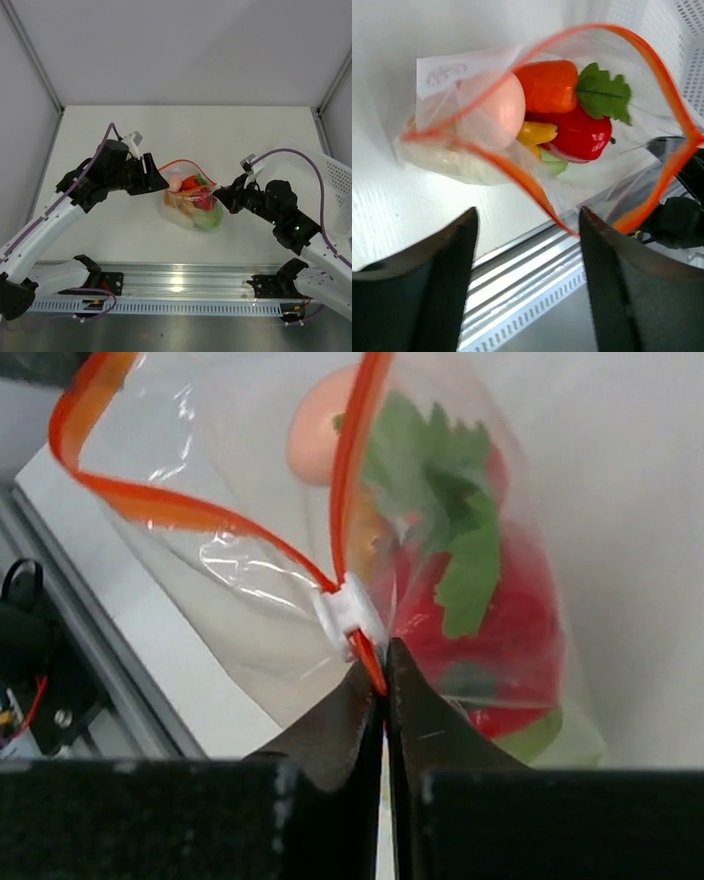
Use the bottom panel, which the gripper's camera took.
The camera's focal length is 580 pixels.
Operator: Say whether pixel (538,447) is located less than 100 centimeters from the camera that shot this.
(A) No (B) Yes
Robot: (B) Yes
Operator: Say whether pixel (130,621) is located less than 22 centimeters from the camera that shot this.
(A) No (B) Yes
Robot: (A) No
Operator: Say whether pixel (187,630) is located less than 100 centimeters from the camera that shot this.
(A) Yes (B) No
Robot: (A) Yes
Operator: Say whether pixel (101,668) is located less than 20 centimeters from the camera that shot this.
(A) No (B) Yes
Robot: (A) No
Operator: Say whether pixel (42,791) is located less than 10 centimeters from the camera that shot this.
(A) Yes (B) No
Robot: (A) Yes
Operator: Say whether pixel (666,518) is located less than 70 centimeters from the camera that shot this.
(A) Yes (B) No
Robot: (A) Yes
